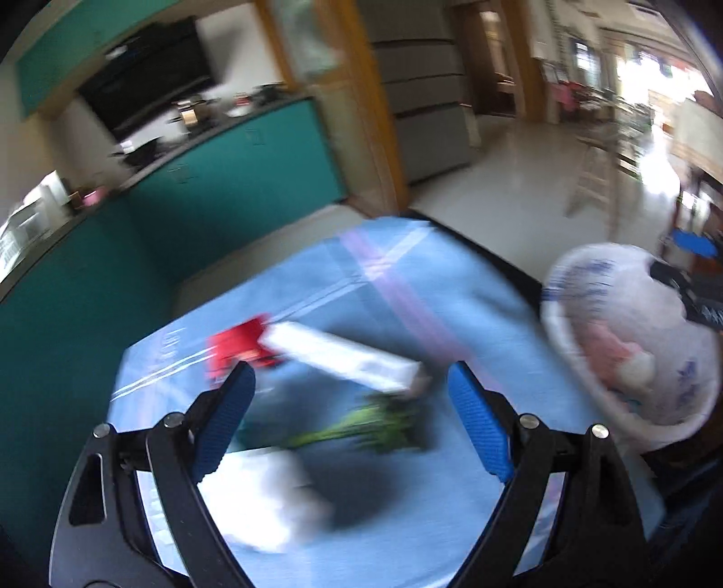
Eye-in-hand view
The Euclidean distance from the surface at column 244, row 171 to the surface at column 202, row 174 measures 0.25 m.
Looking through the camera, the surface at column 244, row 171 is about 1.43 m away.
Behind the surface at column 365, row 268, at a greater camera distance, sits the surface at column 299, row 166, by 1.22 m.
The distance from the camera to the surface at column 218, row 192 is 1.43 m.
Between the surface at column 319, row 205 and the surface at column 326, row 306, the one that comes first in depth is the surface at column 326, row 306.
